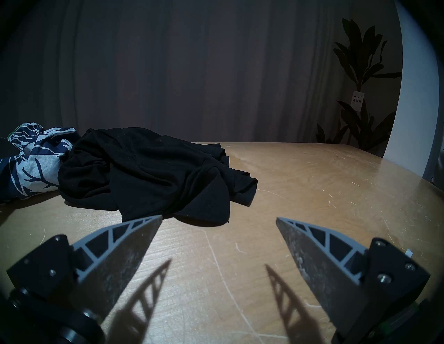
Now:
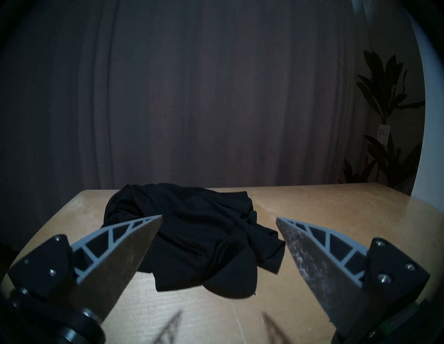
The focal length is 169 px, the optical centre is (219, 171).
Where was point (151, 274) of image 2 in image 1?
[117, 211]
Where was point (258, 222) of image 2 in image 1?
[231, 166]
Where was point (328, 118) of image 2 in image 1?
[304, 83]
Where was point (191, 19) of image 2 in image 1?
out of view
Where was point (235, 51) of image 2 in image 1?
[211, 8]
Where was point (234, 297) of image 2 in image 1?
[206, 226]
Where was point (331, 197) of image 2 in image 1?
[303, 151]
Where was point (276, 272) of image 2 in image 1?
[248, 205]
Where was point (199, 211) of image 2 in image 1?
[168, 147]
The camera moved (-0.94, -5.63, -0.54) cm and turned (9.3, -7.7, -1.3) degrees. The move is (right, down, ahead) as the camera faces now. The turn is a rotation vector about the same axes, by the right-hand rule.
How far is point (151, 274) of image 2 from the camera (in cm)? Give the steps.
Same point in image 1: (117, 211)
Lens distortion: too large to triangulate
Depth by eye ~ 20.4 cm
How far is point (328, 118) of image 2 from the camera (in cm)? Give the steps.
Same point in image 1: (304, 83)
Lens distortion: too large to triangulate
Depth by eye ~ 111.9 cm
